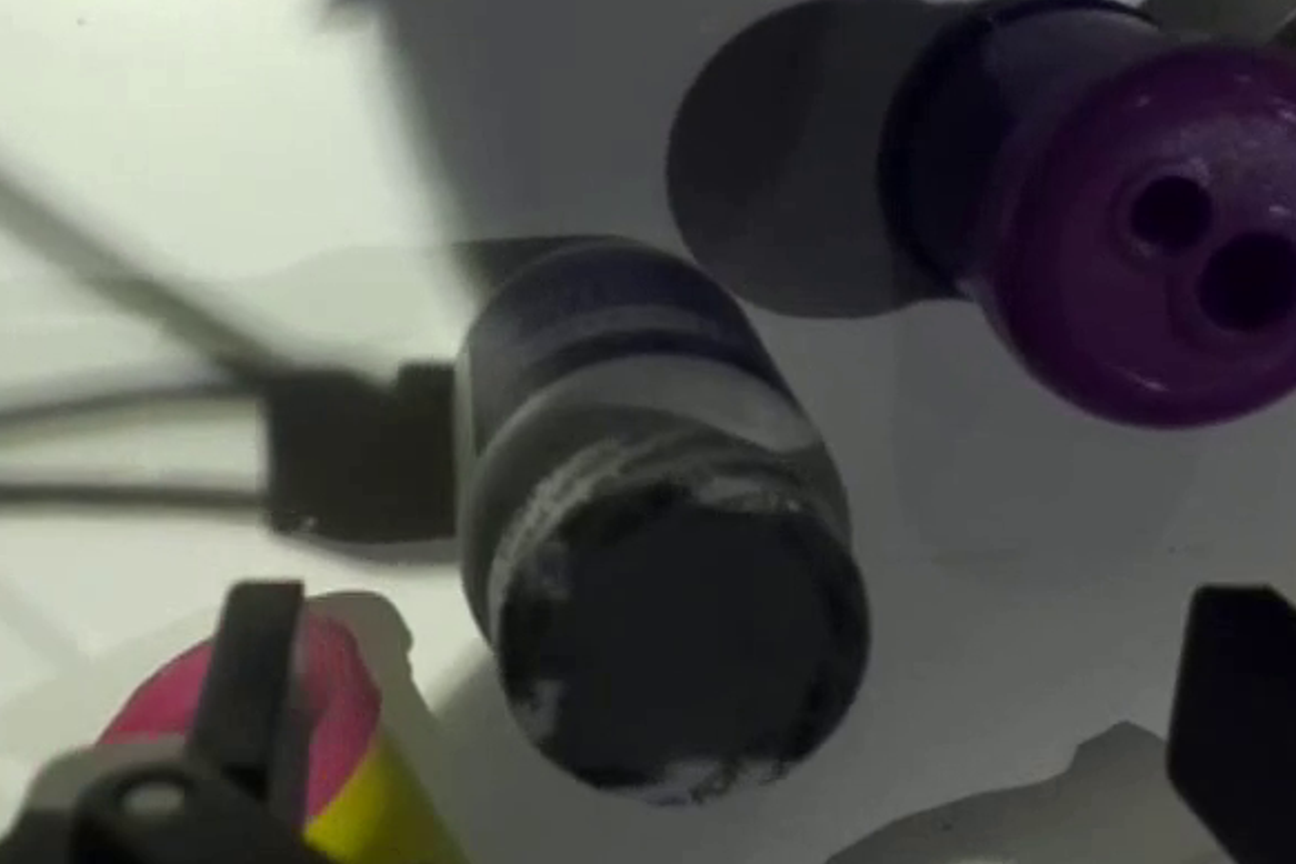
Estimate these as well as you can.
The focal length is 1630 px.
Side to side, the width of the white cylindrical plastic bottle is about 4.4 cm.
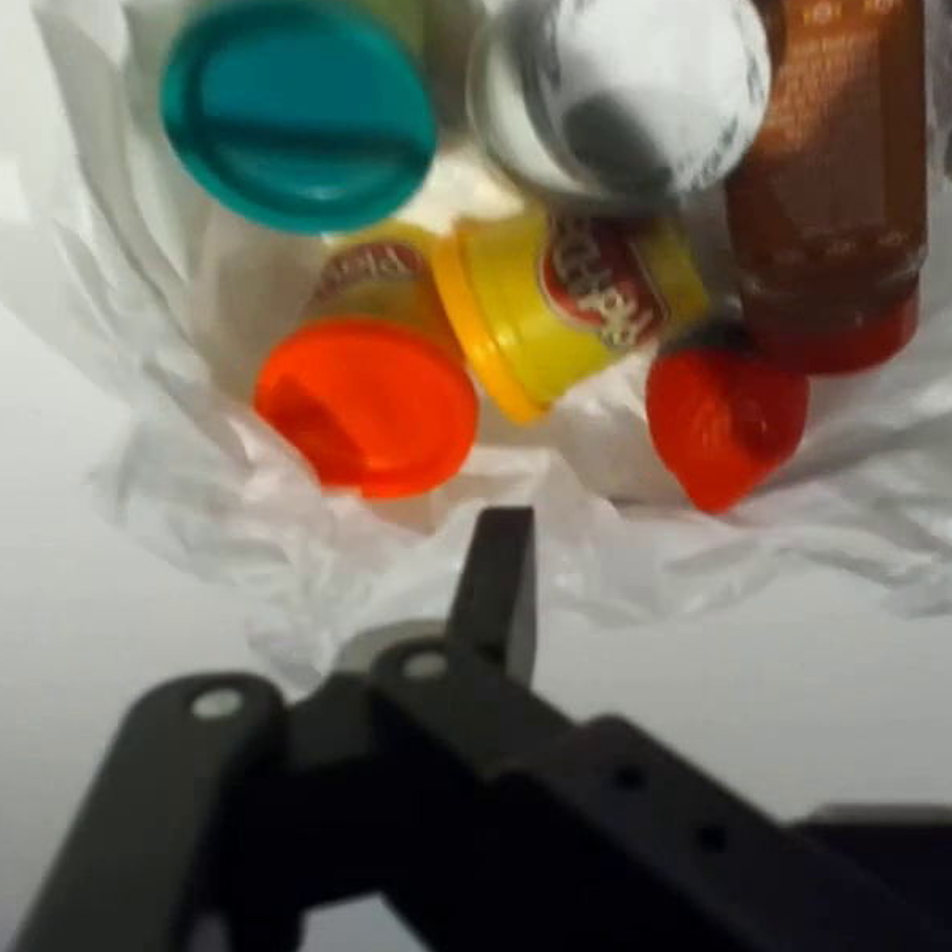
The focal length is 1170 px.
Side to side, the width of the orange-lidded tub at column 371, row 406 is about 4.7 cm.
